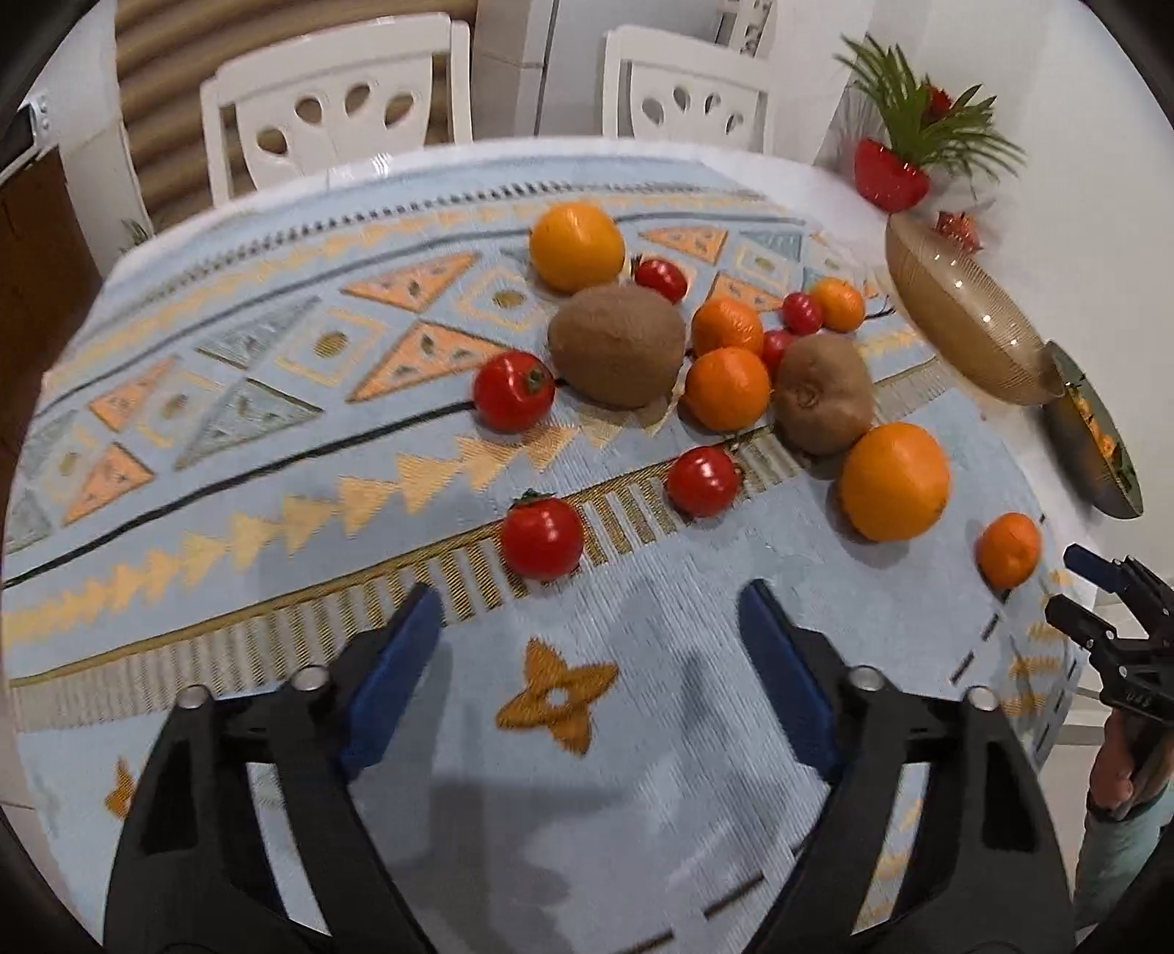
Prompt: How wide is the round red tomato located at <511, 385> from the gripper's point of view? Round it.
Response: 3 centimeters

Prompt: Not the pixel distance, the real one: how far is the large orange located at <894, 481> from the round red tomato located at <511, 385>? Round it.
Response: 16 centimeters

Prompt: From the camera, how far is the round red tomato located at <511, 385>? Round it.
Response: 17 centimeters

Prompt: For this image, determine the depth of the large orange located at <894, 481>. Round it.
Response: 16 centimeters

